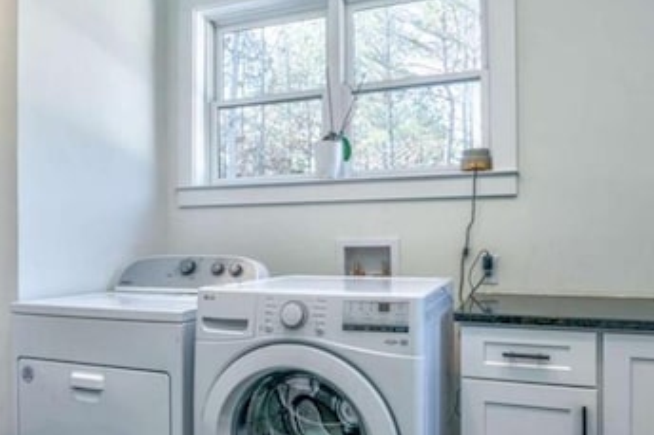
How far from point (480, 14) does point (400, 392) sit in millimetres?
1764

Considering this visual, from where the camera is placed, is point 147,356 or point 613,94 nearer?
point 147,356

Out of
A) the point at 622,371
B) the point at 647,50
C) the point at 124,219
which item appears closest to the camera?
the point at 622,371

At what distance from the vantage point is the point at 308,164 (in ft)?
8.61

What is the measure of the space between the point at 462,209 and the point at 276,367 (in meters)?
1.13

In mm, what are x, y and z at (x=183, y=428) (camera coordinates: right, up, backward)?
(-450, -664, -1600)

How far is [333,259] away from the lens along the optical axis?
7.91 ft

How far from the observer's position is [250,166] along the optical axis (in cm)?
276

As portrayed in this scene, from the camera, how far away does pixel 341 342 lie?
1417 millimetres

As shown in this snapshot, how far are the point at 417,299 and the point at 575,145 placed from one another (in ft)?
3.75

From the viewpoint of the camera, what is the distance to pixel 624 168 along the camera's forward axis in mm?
2041

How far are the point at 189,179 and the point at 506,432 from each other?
6.26ft

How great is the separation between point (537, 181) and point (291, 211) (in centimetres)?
108

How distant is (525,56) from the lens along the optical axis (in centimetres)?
219

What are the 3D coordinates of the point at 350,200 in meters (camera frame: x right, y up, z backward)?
(0.11, 0.07, -2.39)

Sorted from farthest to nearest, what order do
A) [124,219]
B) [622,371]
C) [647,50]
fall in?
[124,219] → [647,50] → [622,371]

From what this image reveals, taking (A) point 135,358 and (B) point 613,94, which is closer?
(A) point 135,358

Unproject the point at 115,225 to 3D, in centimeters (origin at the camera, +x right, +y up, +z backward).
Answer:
(-98, -4, -242)

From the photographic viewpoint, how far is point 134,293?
2248 millimetres

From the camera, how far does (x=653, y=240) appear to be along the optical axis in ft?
6.51

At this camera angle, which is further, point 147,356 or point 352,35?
point 352,35

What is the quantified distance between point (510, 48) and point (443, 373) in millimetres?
1346

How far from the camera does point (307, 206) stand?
2483 millimetres
